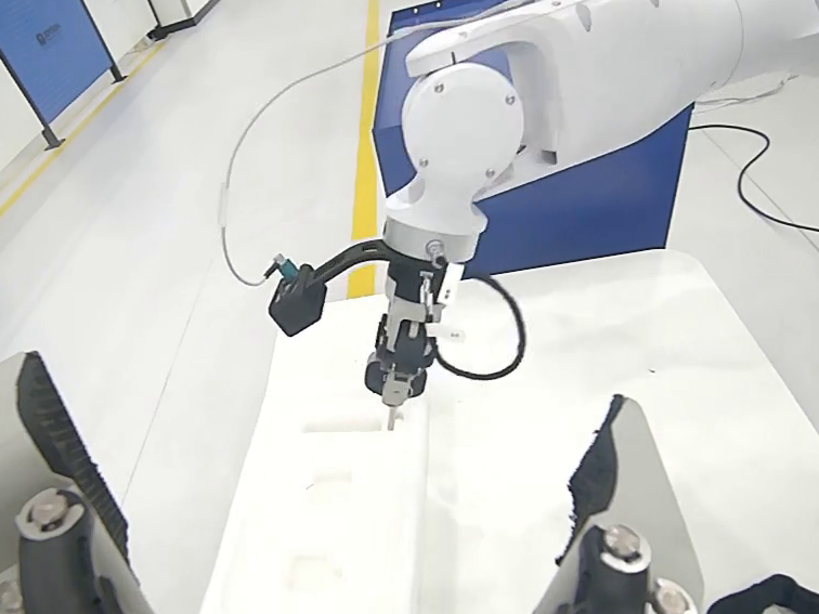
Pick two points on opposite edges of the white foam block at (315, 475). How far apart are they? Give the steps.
Physical size: about 20.5 cm
Edge pixels: (242, 471), (424, 481)
Size in pixels = sqrt((424 - 242)^2 + (481 - 471)^2) = 182 px
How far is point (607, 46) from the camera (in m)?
0.304
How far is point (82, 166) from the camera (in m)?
3.433
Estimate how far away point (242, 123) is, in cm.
316.4
